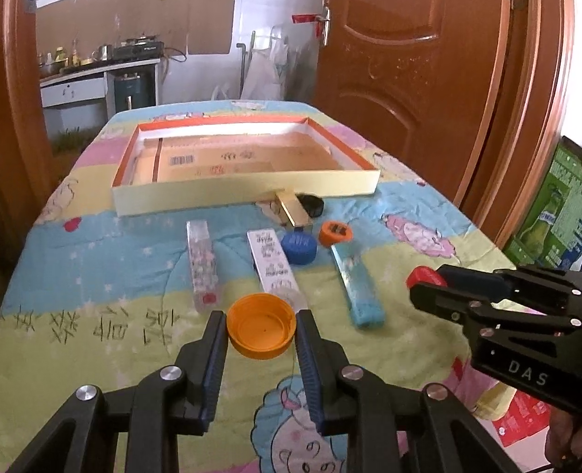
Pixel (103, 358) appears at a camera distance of 13.3 cm.
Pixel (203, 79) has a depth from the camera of 182.3 cm.
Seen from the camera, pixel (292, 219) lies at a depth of 25.0 cm.
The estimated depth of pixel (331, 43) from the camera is 96.3 cm.
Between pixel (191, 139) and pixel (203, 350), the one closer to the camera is pixel (203, 350).
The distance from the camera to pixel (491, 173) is 55.0 cm.
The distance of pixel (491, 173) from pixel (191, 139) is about 65.3 cm.
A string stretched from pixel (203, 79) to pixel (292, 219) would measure 205.5 cm.
